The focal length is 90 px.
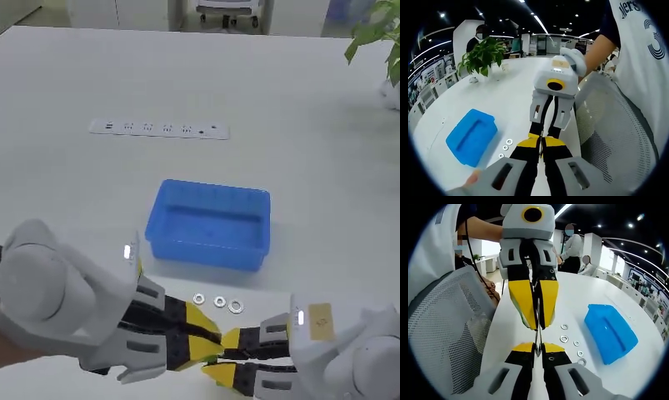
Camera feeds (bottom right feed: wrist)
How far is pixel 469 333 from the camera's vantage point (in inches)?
5.94

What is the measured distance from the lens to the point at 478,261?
2.332m

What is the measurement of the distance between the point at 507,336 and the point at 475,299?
0.453ft

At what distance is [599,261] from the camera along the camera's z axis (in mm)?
3252

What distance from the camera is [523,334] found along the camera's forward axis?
7.06 inches

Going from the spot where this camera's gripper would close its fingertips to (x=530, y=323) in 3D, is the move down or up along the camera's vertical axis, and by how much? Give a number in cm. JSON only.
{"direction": "up", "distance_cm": 4.5}

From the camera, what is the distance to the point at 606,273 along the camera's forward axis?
7.378ft

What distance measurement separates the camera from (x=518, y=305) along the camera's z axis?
7.4 centimetres

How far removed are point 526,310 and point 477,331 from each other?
7.55 inches

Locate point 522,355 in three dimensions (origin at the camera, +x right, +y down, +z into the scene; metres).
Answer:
(-0.016, 0.050, 0.072)

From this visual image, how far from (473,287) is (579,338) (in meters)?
0.305

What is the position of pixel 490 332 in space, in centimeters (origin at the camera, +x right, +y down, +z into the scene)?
(-11.3, 6.5, 17.0)

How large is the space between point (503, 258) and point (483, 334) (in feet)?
0.653

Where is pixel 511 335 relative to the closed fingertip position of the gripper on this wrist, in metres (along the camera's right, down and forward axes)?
(-0.064, 0.007, 0.048)

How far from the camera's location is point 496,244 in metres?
3.250

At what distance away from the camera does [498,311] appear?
23.4 cm

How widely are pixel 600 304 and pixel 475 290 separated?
48.4 cm

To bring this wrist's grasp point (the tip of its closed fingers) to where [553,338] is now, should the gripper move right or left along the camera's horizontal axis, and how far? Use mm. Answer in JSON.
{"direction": "right", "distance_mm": 28}

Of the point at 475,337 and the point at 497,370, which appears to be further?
the point at 475,337

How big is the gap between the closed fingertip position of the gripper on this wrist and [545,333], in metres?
0.063

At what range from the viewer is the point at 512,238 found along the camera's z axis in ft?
0.312

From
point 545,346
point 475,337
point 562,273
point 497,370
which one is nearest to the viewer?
point 497,370

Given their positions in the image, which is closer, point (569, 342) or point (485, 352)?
point (485, 352)

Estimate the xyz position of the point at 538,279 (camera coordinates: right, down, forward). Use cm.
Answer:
(-0.1, -2.5, 8.6)

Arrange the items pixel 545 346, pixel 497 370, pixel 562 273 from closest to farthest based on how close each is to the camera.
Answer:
pixel 497 370 < pixel 545 346 < pixel 562 273

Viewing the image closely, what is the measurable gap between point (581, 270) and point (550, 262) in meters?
2.354

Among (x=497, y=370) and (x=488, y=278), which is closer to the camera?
(x=497, y=370)
